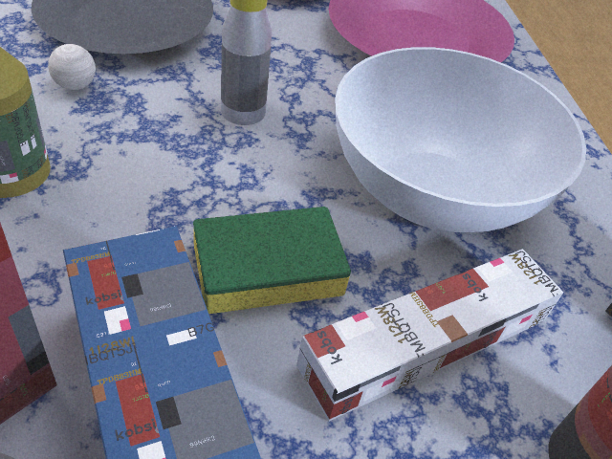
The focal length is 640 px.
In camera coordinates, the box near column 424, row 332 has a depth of 16 inches.
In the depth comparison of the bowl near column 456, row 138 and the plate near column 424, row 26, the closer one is the bowl.
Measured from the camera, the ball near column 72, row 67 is 22 inches away.
